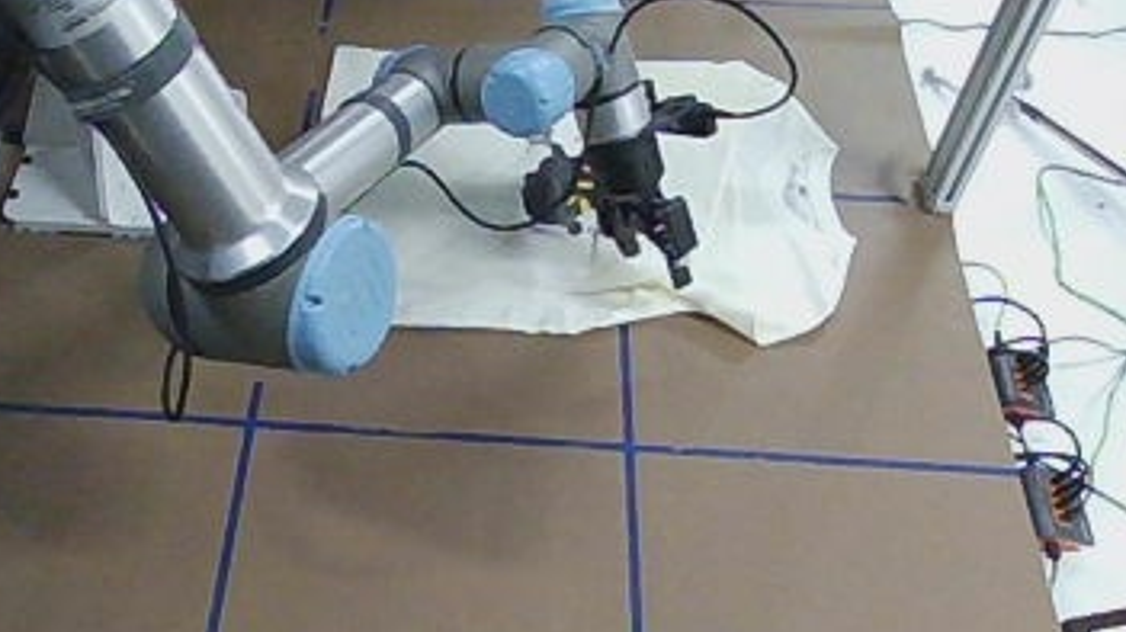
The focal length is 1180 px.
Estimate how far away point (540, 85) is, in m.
1.071
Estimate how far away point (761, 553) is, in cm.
116.6
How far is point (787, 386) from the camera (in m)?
1.290
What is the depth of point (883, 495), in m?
1.203
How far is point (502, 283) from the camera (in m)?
1.366
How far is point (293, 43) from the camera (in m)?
1.632
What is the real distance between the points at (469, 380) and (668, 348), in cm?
22.7
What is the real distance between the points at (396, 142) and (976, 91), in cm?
67.3
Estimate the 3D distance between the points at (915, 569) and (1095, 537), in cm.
28.7
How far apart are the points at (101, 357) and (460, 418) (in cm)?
40.2
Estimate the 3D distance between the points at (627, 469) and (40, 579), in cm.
59.6
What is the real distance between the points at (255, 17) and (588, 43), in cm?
69.9
